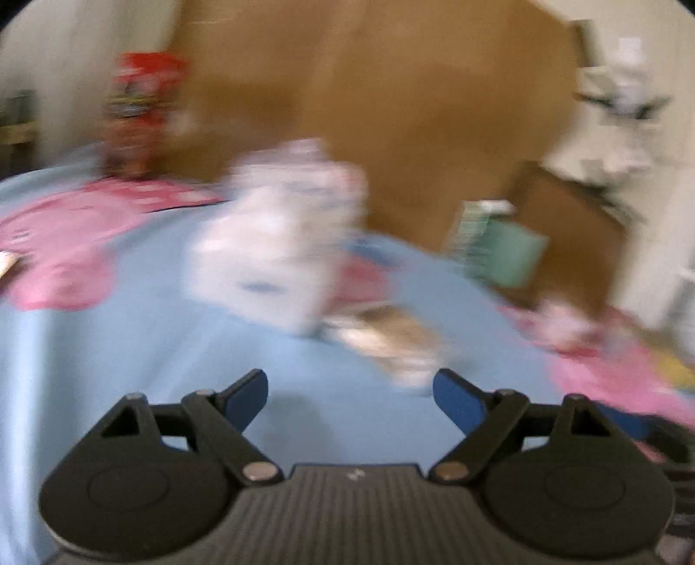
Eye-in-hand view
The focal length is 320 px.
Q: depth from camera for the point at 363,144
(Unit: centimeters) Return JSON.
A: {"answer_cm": 49.2}
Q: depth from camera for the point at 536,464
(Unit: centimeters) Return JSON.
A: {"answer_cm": 5.4}
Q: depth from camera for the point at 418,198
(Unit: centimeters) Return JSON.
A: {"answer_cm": 52.9}
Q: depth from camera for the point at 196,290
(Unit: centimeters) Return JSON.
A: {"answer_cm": 19.7}
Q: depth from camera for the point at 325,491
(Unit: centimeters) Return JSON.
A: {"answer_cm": 5.2}
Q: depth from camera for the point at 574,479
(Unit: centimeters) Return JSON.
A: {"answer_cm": 4.6}
